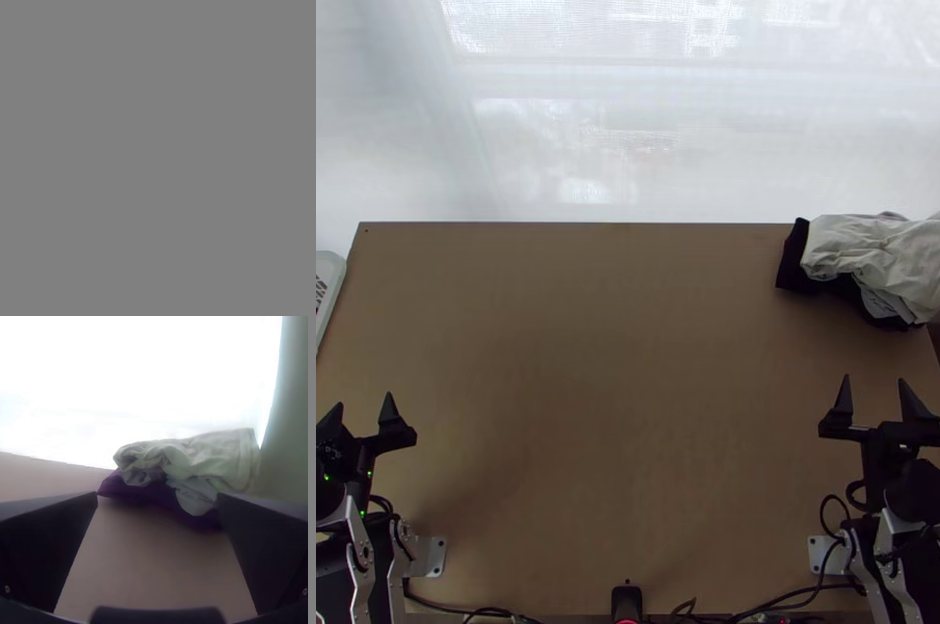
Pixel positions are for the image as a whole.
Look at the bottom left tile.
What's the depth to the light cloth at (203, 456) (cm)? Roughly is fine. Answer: approximately 33 cm
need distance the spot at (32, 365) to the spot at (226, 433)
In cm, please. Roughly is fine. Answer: approximately 71 cm
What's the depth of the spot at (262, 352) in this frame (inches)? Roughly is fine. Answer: approximately 24 in
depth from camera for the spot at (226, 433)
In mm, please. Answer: approximately 384 mm
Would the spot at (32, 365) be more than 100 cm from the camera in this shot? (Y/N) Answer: N
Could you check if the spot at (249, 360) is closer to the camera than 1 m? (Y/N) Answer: Y
